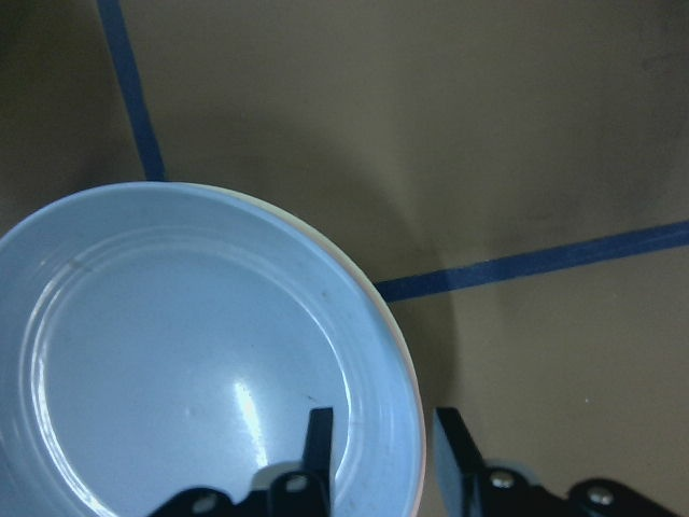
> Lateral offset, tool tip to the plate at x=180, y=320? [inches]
Approximately 3.4 in left.
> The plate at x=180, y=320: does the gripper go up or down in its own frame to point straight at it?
The gripper should go up.
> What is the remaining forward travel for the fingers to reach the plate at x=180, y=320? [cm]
About 6.8 cm, forward only.
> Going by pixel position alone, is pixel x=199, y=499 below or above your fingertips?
In the picture, pixel x=199, y=499 is below the fingertips.
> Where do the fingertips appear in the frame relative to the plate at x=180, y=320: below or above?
In the frame, the fingertips are below the plate at x=180, y=320.
